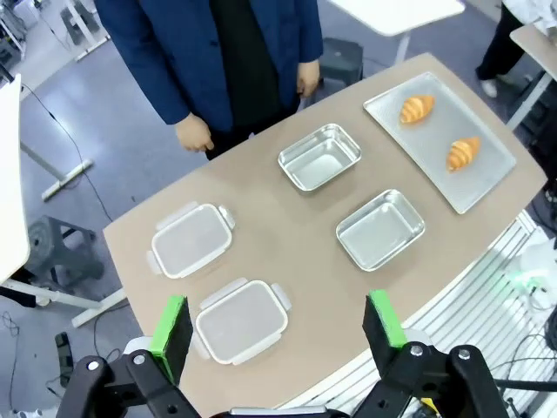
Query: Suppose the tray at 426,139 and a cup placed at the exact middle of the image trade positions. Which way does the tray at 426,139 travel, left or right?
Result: left
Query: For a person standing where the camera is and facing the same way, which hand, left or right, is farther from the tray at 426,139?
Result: left
